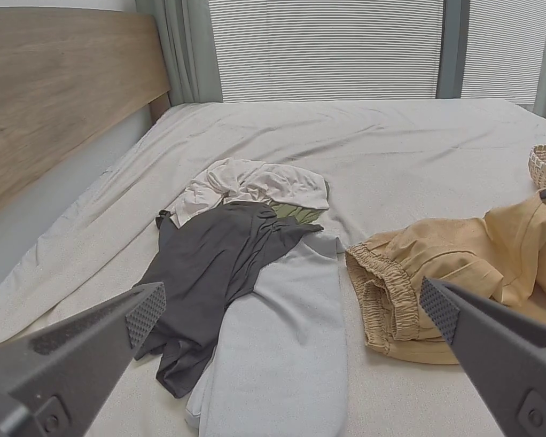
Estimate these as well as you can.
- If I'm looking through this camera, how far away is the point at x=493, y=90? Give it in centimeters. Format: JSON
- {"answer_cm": 129.7}
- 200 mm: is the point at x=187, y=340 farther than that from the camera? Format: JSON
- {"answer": true}
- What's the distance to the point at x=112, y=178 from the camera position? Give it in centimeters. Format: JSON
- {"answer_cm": 71.1}
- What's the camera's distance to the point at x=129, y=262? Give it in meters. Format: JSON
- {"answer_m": 0.473}
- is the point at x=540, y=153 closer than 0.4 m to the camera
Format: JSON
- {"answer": false}
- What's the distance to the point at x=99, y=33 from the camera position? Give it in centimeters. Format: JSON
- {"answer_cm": 67.8}
